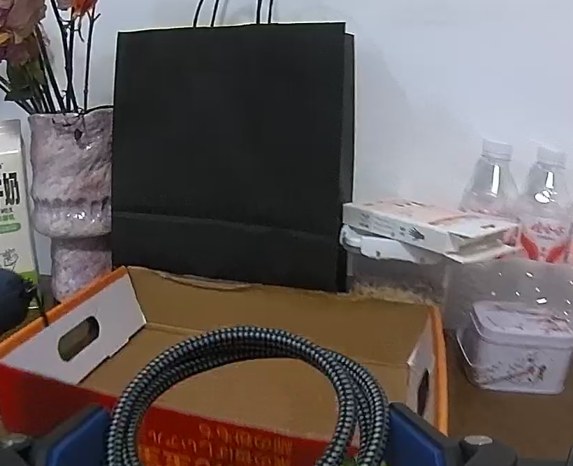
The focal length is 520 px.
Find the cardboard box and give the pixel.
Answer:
(78,395)

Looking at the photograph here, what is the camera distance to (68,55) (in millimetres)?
497

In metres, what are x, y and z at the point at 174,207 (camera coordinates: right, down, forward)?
(-0.117, -0.027, 0.539)

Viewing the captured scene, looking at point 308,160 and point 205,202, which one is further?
point 205,202

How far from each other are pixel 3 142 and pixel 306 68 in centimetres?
36.5

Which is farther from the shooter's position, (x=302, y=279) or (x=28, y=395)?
(x=302, y=279)

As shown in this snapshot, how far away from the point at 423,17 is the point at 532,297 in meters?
0.328

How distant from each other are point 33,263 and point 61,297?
0.190ft

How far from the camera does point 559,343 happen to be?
1.452 feet

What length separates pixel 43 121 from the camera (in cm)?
53.5

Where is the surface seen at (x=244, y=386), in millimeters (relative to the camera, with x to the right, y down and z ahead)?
(-37, 139, 458)

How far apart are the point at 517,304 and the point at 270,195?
0.281 meters

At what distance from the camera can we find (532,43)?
0.506 metres

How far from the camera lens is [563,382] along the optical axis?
45.5 cm

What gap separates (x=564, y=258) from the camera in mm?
503

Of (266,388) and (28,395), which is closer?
(28,395)

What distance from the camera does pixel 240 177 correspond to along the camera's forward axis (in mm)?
513

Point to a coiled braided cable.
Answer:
[246, 416]

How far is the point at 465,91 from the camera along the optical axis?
542 millimetres
